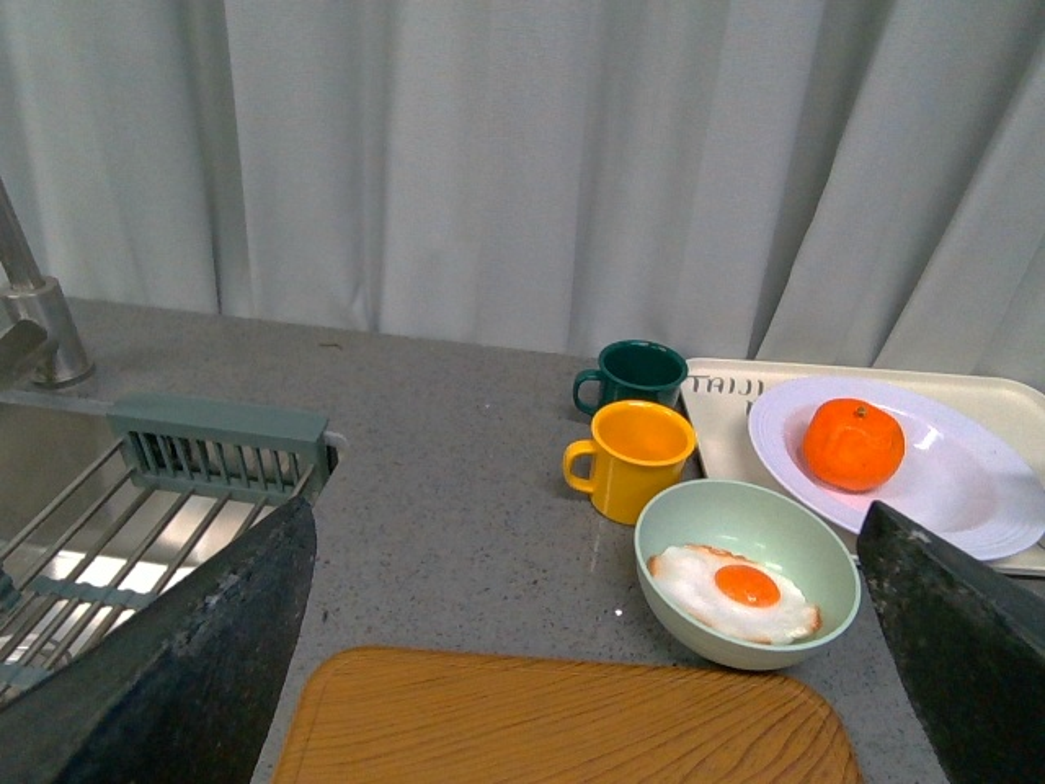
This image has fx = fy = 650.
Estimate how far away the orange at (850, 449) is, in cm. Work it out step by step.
True size ~ 7.1 cm
Edge pixels: (833, 486), (872, 407)
Size in the image = sqrt((872 - 833)**2 + (486 - 407)**2) = 88 px
Distance from the camera = focal length * true size / size in the image = 650 * 7.1 / 88 = 52.4 cm
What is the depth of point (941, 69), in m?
0.52
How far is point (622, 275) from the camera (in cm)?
65.0
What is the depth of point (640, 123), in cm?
56.9
